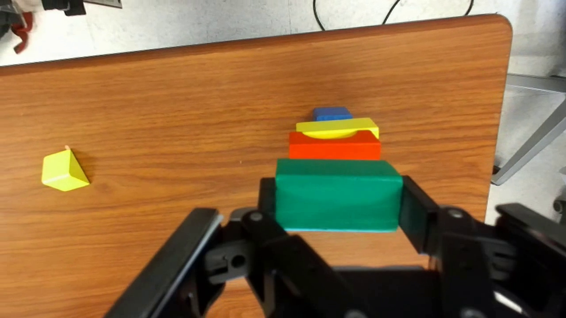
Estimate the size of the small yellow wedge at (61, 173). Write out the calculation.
Real size: about 3.9 cm
Endpoints: (50, 154), (70, 190)
Apparent size = sqrt((70 - 50)^2 + (190 - 154)^2) = 41 px
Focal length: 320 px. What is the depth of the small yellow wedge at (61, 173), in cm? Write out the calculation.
Depth = focal length * real size / apparent size = 320 * 3.9 / 41 = 30.4 cm
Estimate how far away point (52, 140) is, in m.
0.312
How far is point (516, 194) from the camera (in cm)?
122.3
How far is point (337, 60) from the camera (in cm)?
28.6
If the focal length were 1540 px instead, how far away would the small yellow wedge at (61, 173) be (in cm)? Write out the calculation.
Depth = focal length * real size / apparent size = 1540 * 3.9 / 41 = 146.5 cm
